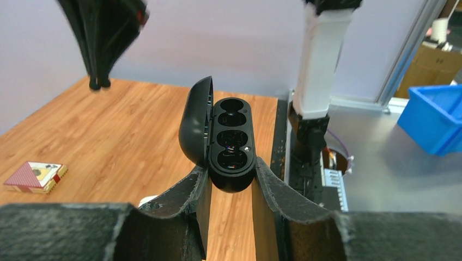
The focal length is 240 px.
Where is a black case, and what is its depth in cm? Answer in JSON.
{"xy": [216, 135], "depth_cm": 12.7}
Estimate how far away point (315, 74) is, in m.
0.393
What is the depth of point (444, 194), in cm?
50.2
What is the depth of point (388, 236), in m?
0.033
